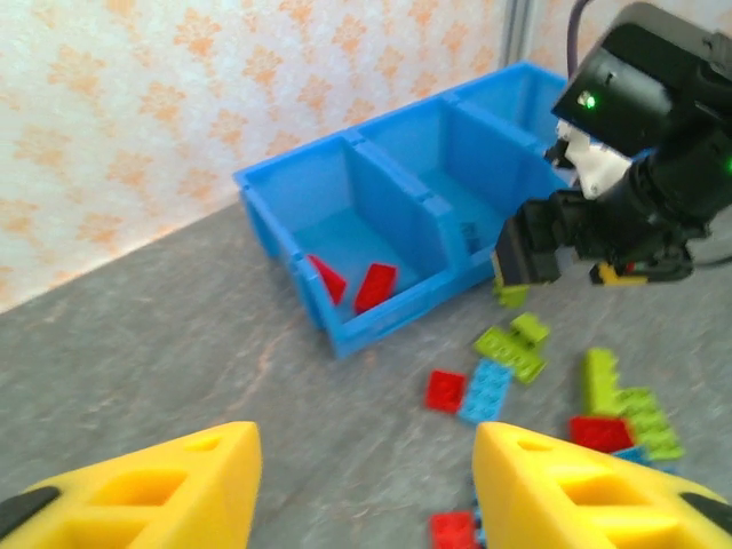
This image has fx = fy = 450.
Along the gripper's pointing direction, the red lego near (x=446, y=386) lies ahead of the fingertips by 26.4 cm.
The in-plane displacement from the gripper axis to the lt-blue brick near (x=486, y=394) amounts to 11.1 cm right and 20.5 cm down.
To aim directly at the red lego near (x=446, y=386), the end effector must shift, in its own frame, down.
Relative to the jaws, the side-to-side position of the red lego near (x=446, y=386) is 7.5 cm right.
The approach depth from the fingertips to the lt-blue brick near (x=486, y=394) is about 25.6 cm.
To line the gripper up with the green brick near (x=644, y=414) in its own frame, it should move 24.6 cm right and 21.0 cm down.
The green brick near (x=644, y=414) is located 40.0 cm from the end effector's fingertips.
